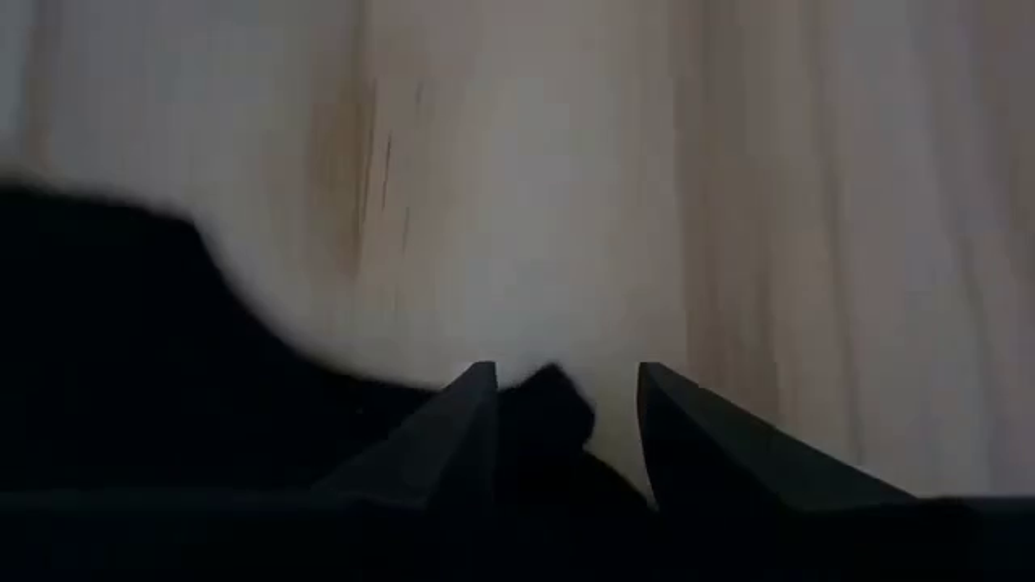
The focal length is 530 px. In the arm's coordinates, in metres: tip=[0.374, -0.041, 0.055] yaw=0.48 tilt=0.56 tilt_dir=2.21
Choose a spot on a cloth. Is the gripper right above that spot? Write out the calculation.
Cloth: at (547, 403)
Spot straight below the gripper: (570, 388)
Error right in the picture ≈ -0.008 m
Error up in the picture ≈ -0.004 m
Picture right, in the arm's axes = (cos(yaw), sin(yaw)) = (cos(0.48), sin(0.48)) = (0.887, 0.462)
Picture up, in the arm's axes = (-sin(yaw), cos(yaw)) = (-0.462, 0.887)
Move = error right × picture right + error up × picture up = -0.008 × (0.887, 0.462) + (-0.004) × (-0.462, 0.887) = (-0.005, -0.007) m
Goal = tip + move = (0.374, -0.041) + (-0.005, -0.007) = (0.369, -0.048) m
Length of the move = √((-0.005)² + (-0.007)²) = 0.009 m
Lined up (within 0.02 m)? 0.009 < 0.02, so yes
